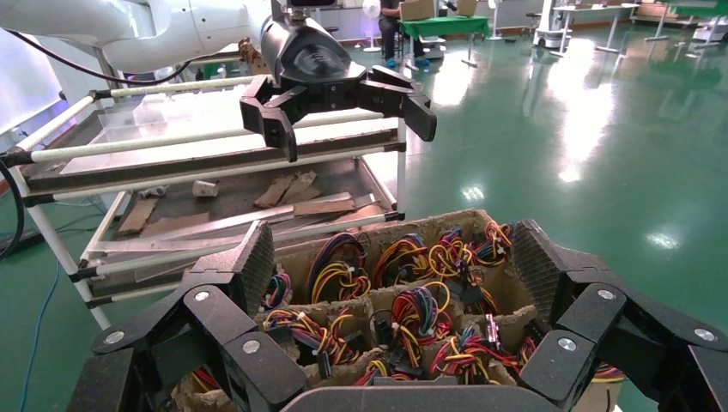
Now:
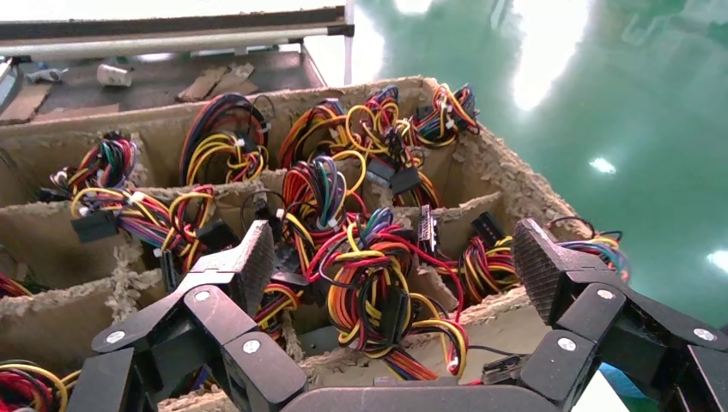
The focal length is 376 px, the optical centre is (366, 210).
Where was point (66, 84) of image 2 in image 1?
[168, 197]
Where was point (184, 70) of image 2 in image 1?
[258, 180]
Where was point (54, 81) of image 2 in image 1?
[159, 195]
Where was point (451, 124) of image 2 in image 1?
[501, 251]
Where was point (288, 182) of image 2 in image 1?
[396, 303]
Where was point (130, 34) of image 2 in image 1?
[232, 165]
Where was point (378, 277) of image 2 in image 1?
[468, 369]
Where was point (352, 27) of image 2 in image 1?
[404, 144]
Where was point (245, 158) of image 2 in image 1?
[355, 280]
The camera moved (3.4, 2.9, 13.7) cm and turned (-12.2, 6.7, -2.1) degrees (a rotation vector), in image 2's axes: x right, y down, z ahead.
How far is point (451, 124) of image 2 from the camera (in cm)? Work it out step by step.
In image 1: (501, 251)
Lens distortion: small
Without the rotation = (501, 251) rotated by (12.2, -6.7, 2.1) degrees = (453, 175)
Disparity in y = 175 - 124 = 51 px
Pixels from centre = 175 - 210 = -35 px
Depth = (focal length × move down - pixels from centre × move ahead) / disparity = (376 × 2.9 - (-35) × 13.7) / 51 = (1090.4 - (-479.5)) / 51 = 1569.9 / 51 = 30.8 cm
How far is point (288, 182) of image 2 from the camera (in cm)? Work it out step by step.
In image 1: (396, 303)
Lens distortion: small
Without the rotation = (396, 303) rotated by (12.2, -6.7, 2.1) degrees = (350, 221)
Disparity in x = 350 - 288 = 62 px
Pixels from centre = 350 - 366 = -16 px
Depth = (focal length × move right - pixels from centre × move ahead) / disparity = (376 × 3.4 - (-16) × 13.7) / 62 = (1278.4 - (-219.2)) / 62 = 1497.6 / 62 = 24.2 cm
